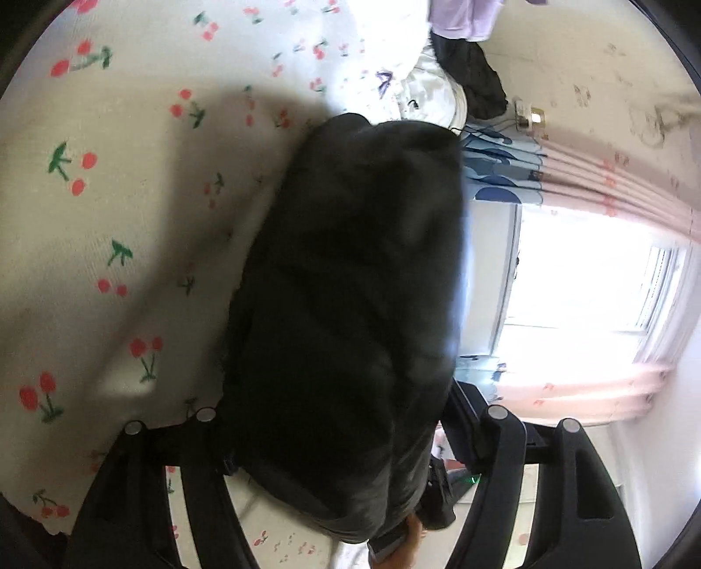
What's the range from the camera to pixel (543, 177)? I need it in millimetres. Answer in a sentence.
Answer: From where the picture was taken, pixel (543, 177) is about 800 mm away.
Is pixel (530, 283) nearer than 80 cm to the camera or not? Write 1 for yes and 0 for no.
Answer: 0
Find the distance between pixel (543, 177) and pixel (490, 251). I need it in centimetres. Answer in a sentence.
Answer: A straight line from pixel (543, 177) to pixel (490, 251) would be 45.1 cm long.
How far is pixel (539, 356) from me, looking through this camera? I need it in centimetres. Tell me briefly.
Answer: Pixel (539, 356) has a depth from the camera of 134.3 cm.
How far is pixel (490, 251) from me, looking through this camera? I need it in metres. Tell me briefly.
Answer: The distance between the lens and pixel (490, 251) is 1.149 m.
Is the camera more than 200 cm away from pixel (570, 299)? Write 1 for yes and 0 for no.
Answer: 0
